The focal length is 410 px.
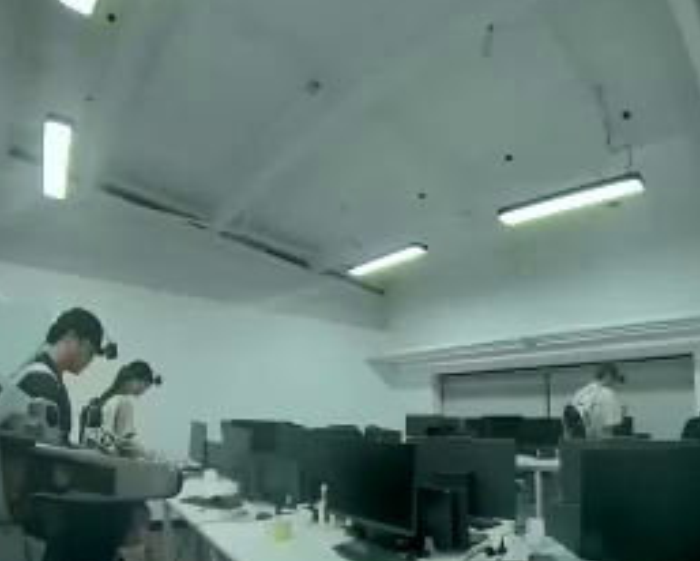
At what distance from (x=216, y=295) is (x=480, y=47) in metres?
3.95

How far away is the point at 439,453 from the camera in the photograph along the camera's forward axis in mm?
1607

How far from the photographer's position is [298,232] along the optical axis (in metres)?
5.48

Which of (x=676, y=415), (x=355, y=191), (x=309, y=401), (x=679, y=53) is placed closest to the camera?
(x=679, y=53)

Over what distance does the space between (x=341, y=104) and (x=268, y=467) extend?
2466 mm

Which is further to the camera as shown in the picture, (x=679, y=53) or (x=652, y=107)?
(x=652, y=107)

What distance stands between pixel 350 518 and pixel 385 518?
8.81 inches

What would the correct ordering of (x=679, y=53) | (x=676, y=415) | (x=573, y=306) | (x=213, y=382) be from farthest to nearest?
1. (x=213, y=382)
2. (x=573, y=306)
3. (x=676, y=415)
4. (x=679, y=53)

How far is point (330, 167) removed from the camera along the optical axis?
13.338 ft

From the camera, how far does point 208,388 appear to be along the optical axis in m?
4.83

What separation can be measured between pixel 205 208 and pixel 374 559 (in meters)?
4.64

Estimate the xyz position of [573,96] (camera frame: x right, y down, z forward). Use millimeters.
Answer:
(1422, -1355, 2521)

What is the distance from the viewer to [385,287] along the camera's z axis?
6619 millimetres

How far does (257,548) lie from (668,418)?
11.855 feet

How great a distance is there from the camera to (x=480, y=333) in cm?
478.5

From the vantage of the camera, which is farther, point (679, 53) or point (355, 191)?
point (355, 191)

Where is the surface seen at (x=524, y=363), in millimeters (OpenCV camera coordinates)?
(1968, 948, 4422)

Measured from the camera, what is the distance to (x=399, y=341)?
606.5 cm

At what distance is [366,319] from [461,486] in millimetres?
4871

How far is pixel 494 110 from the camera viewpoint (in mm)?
2883

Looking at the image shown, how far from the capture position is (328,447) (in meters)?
1.77

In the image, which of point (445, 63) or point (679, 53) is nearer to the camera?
point (679, 53)

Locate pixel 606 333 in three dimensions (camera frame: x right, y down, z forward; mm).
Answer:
(2274, 437, 3213)
